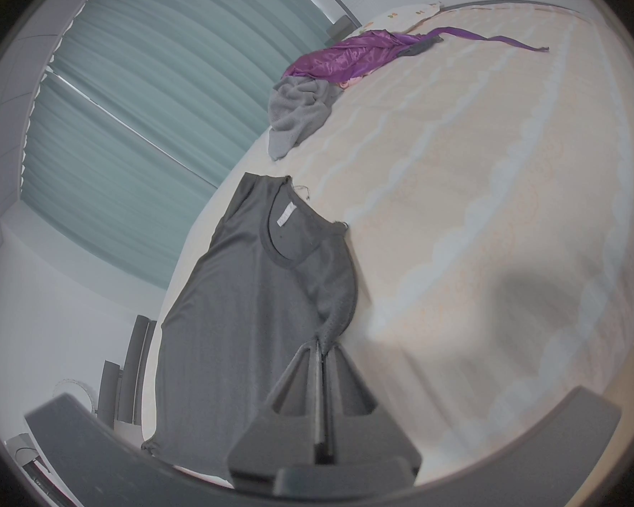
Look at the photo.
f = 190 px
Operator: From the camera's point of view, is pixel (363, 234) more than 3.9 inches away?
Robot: Yes.
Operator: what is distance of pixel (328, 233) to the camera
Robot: 16 centimeters.
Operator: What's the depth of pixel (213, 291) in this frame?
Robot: 29 centimeters.
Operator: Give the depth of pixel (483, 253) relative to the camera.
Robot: 8 centimeters.
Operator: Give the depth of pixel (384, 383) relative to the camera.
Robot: 8 centimeters.
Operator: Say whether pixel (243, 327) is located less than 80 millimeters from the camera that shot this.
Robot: No.
